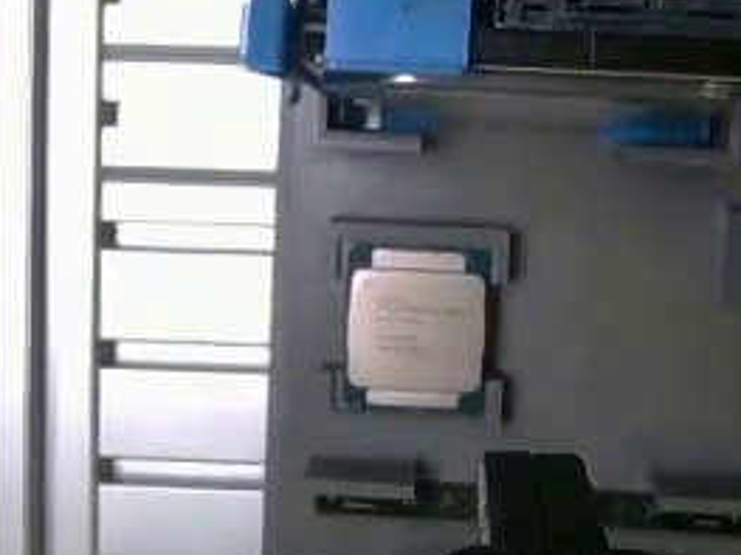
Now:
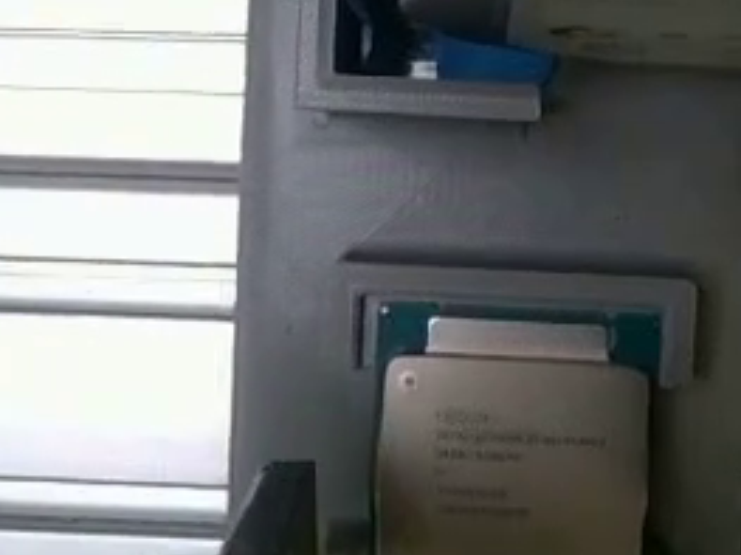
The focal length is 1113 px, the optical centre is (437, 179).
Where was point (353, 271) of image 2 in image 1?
[336, 226]
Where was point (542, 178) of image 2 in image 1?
[434, 179]
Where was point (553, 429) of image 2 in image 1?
[437, 306]
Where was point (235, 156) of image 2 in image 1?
[274, 167]
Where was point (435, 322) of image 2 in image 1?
[377, 252]
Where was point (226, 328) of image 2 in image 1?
[268, 259]
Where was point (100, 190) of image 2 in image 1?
[199, 185]
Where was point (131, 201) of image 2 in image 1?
[216, 191]
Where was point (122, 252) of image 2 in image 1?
[211, 218]
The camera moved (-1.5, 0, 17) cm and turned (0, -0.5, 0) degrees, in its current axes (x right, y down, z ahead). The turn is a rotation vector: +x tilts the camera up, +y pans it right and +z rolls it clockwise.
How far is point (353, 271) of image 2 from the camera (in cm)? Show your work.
Same point in image 1: (336, 226)
Lens distortion: small
Corrected for the turn = (336, 226) rotated by (0, 0.5, 0) degrees = (346, 226)
Shift in y = 226 - 271 = -45 px
Pixels from centre = 226 - 179 = 47 px
Depth = (focal length · move down - pixels from centre · move ahead) / shift = (1113 · 0 - 47 · 17) / (-45) = (0 - 799) / (-45) = -799 / (-45) = 17.8 cm
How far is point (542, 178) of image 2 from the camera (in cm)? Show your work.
Same point in image 1: (434, 179)
Lens distortion: small
Corrected for the turn = (434, 179) rotated by (0, 0.5, 0) degrees = (444, 179)
Shift in x = 444 - 542 = -98 px
Pixels from centre = 444 - 437 = 7 px
Depth = (focal length · move right - pixels from centre · move ahead) / shift = (1113 · (-1.5) - 7 · 17) / (-98) = (-1669.5 - 119) / (-98) = -1788.5 / (-98) = 18.2 cm
